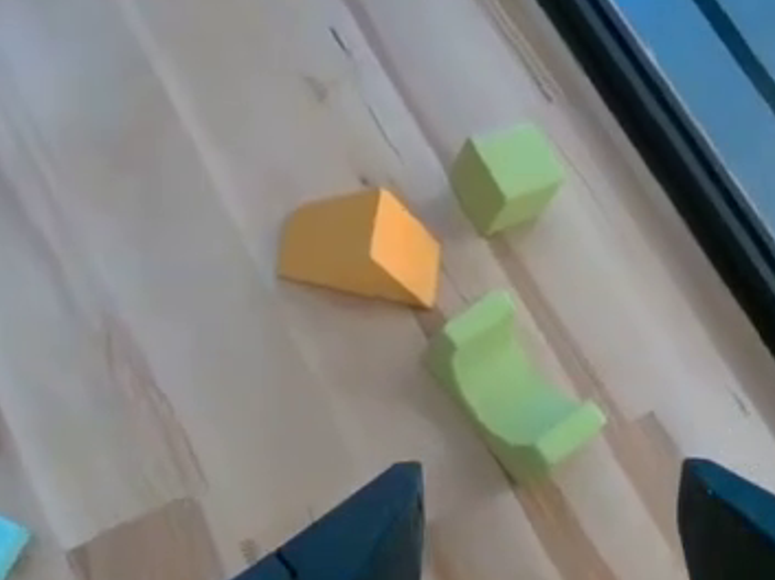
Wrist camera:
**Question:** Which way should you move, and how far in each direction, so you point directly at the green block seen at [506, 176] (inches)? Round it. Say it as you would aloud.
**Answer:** Left: zero inches and up: one inch.

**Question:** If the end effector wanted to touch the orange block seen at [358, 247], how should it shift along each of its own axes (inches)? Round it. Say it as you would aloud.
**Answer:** Left: two inches, up: zero inches and forward: six inches.

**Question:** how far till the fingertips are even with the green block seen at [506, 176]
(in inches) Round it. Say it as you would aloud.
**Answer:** Seven inches.

